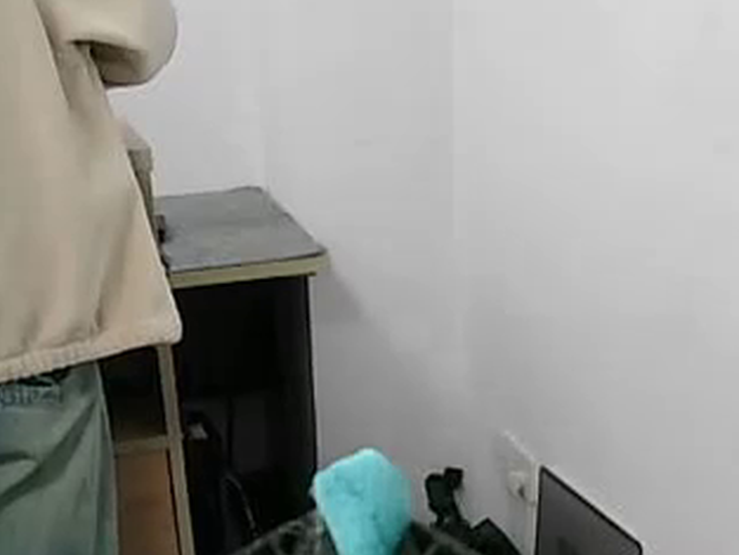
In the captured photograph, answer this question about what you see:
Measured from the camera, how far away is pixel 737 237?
1.170 metres

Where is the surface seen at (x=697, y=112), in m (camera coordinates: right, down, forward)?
(0.371, -0.186, 1.219)

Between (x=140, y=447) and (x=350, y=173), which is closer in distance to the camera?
(x=140, y=447)

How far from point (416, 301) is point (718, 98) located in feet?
3.131

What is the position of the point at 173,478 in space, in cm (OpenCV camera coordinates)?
(-25.8, 26.5, 141.5)

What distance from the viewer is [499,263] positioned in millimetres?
1824

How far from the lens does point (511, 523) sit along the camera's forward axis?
76.12 inches

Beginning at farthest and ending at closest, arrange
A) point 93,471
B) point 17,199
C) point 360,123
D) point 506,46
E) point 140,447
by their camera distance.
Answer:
point 360,123, point 506,46, point 140,447, point 93,471, point 17,199

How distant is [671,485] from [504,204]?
1.923 feet

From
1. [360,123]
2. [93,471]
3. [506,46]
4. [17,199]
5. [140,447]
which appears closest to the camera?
[17,199]

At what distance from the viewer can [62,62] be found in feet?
3.389

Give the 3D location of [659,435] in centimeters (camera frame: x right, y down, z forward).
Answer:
(37.8, 20.6, 137.9)

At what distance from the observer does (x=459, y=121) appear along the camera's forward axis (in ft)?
6.320

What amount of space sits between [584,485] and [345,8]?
91.1cm

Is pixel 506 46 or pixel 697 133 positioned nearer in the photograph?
pixel 697 133

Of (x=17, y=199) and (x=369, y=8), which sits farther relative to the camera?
(x=369, y=8)

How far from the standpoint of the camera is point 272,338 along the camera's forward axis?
205.6 centimetres

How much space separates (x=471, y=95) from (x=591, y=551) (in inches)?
30.94

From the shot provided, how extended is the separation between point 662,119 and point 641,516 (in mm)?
541

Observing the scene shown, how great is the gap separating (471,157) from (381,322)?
37.4 centimetres

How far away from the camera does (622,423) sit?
4.844 feet

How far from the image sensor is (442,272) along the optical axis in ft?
6.683

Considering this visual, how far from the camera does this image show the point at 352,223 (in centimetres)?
200.6
